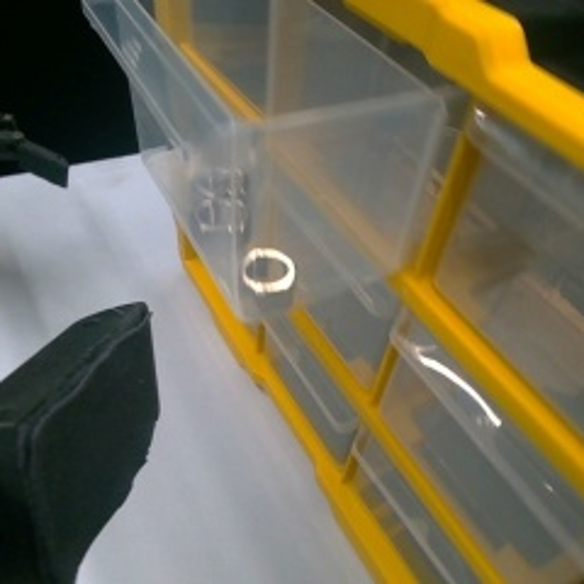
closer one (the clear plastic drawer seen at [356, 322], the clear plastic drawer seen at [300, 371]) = clear plastic drawer seen at [356, 322]
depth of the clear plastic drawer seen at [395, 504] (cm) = 27.5
